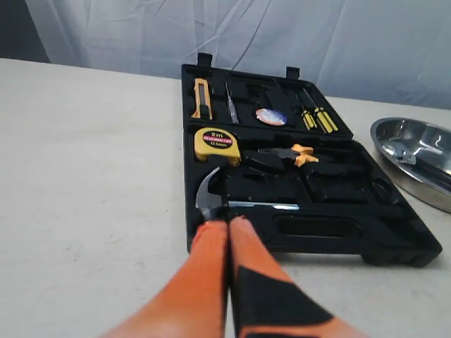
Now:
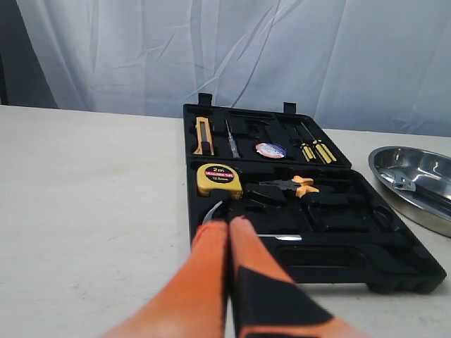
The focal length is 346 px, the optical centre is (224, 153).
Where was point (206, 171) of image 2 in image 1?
[204, 136]
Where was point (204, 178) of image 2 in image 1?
[202, 143]
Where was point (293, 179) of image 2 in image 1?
[293, 148]
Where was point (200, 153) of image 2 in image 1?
[198, 116]
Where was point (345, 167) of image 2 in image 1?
[346, 137]
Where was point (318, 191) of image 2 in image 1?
[317, 160]
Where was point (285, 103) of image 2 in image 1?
[287, 68]
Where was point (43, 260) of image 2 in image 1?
[33, 221]
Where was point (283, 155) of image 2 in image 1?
[284, 122]
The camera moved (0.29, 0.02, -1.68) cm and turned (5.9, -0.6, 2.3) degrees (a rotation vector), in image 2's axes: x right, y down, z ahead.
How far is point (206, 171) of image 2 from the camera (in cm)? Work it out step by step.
Same point in image 1: (204, 136)
Lens distortion: small
Corrected for the turn = (204, 136) rotated by (-5.9, 0.6, -2.3) degrees = (208, 172)
Parallax in x = 208 − 206 = 2 px, too small to triangulate
Depth by eye ≈ 46.7 cm
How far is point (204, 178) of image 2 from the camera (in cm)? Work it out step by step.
Same point in image 1: (202, 143)
Lens distortion: small
Corrected for the turn = (202, 143) rotated by (-5.9, 0.6, -2.3) degrees = (206, 179)
Parallax in x = 206 − 204 = 2 px, too small to triangulate
Depth by eye ≈ 45.3 cm
